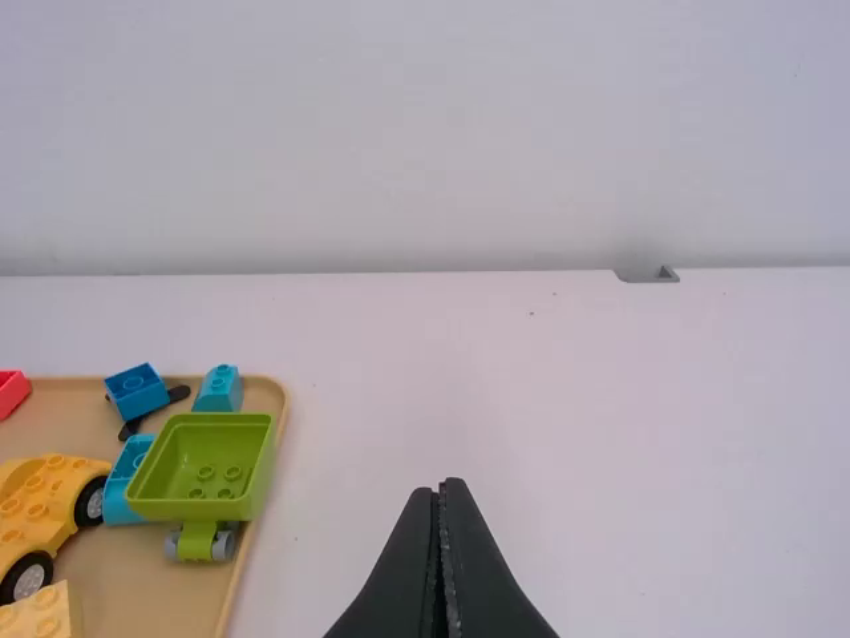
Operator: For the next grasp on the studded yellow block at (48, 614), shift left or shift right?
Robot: Pretty sure it's left.
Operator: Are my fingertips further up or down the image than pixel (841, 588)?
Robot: In the image, the fingertips appear further up.
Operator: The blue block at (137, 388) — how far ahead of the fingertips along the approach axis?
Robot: Roughly 23.2 centimetres ahead of the tips.
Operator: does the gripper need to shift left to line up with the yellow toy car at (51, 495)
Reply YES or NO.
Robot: YES.
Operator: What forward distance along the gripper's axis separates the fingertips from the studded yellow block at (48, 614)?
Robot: 8.4 centimetres more.
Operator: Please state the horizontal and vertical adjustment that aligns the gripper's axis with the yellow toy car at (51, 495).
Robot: Move 21.3 centimetres to the left and 13.6 centimetres down.
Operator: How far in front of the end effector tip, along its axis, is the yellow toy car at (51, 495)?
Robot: Close to 14.2 centimetres.
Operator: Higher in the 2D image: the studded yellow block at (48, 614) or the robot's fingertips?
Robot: In the 2D image, the robot's fingertips appear higher than the studded yellow block at (48, 614).
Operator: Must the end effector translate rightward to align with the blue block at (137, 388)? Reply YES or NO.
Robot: NO.
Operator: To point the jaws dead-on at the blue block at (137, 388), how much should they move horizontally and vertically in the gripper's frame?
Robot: To line the gripper up with the blue block at (137, 388) in its own frame, it should move 20.9 centimetres to the left and 12.6 centimetres down.
